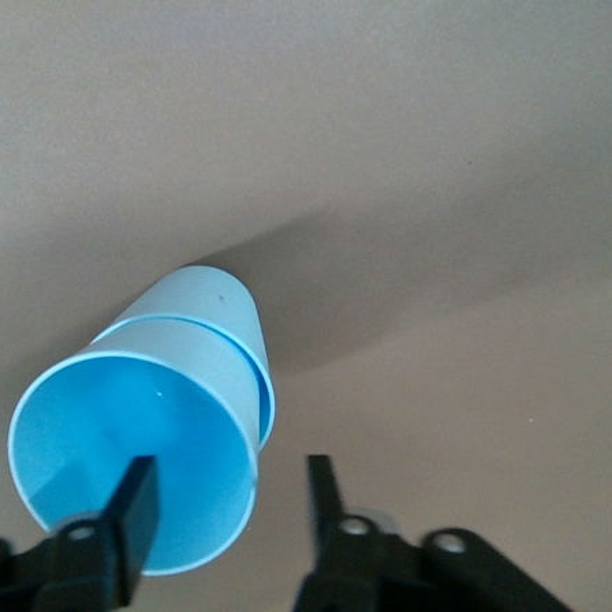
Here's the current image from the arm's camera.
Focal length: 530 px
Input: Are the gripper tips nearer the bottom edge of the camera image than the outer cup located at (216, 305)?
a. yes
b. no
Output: a. yes
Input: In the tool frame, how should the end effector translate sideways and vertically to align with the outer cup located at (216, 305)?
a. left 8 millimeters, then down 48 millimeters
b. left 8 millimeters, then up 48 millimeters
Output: b. left 8 millimeters, then up 48 millimeters
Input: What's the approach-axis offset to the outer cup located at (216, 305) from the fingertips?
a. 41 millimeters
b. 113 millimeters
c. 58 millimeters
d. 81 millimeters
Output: a. 41 millimeters
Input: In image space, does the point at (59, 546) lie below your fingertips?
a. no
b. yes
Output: b. yes
